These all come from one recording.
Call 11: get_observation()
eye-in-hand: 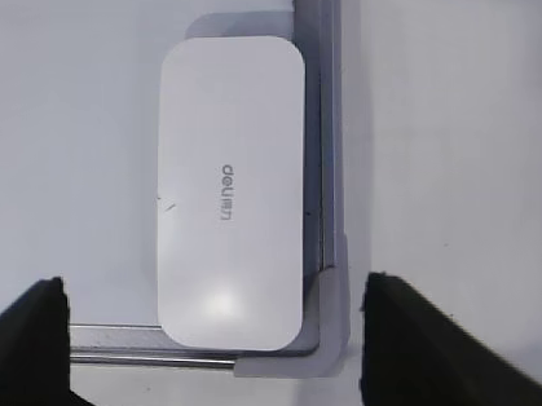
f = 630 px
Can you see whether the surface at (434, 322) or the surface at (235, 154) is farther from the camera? the surface at (235, 154)
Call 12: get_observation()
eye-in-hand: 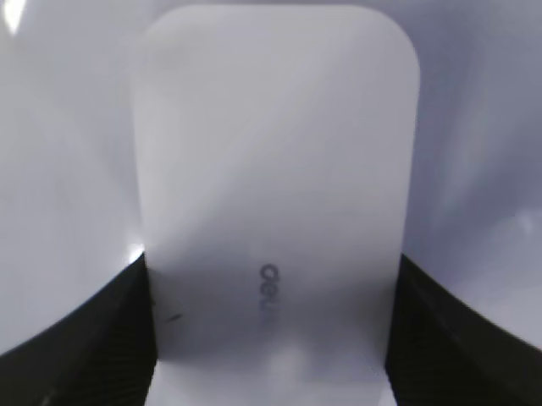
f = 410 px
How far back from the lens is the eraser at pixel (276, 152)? 9.4 centimeters
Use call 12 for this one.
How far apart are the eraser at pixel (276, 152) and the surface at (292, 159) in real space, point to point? 0.4 centimeters
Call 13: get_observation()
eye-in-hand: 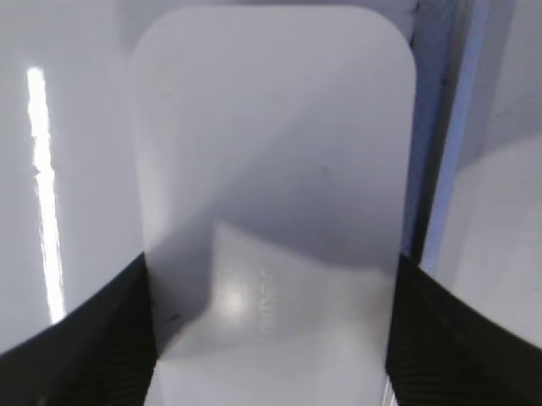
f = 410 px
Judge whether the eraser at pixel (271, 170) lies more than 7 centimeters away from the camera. yes
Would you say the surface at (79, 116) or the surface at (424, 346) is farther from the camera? the surface at (79, 116)
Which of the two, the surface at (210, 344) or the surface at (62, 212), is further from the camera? the surface at (62, 212)
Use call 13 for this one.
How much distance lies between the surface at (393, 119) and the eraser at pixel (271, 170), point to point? 3.0 centimeters
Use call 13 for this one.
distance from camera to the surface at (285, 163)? 9.7 centimeters
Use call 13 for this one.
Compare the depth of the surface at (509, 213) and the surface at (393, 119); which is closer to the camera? the surface at (393, 119)
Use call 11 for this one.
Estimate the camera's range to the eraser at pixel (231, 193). 26.0 centimeters
